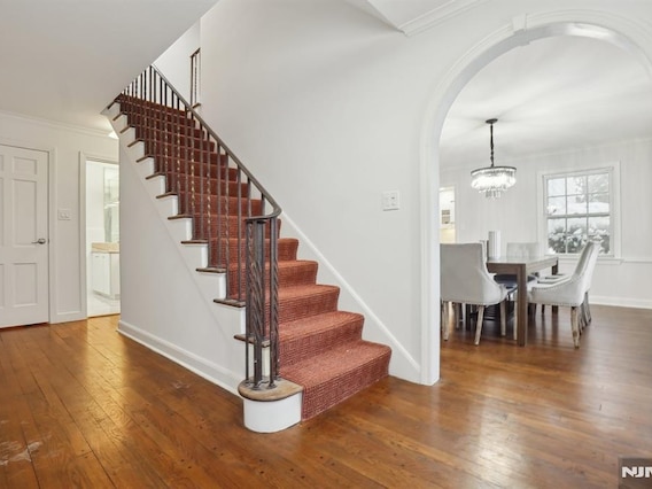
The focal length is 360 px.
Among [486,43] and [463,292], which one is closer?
[486,43]

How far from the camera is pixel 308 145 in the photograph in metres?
3.05

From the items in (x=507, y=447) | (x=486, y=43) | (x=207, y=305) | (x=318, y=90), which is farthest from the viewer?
(x=318, y=90)

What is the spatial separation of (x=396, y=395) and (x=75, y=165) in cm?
450

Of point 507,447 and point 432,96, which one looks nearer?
point 507,447

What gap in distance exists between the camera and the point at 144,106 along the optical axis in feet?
11.2

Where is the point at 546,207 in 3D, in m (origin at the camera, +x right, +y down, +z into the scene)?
(3.53, -0.60, 5.82)

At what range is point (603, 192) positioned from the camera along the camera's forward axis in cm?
531

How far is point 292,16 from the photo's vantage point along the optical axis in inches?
128

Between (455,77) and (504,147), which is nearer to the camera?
(455,77)

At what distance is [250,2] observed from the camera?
12.5ft

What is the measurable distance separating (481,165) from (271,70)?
4.43 meters

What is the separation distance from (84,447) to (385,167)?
224 cm

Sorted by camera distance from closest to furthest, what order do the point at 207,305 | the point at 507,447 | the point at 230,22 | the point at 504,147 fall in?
the point at 507,447
the point at 207,305
the point at 230,22
the point at 504,147

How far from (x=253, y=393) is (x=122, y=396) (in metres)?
0.94

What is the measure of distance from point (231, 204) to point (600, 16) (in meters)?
2.77

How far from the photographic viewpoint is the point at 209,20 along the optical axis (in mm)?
4474

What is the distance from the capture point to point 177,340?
2827 mm

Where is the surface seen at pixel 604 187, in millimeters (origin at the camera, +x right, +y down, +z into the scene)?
(4048, -828, 5299)

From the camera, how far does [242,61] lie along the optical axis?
3857 millimetres

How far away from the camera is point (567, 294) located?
322cm

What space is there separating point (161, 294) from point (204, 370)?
888mm

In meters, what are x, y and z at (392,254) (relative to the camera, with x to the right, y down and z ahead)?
(0.45, 0.07, 2.46)
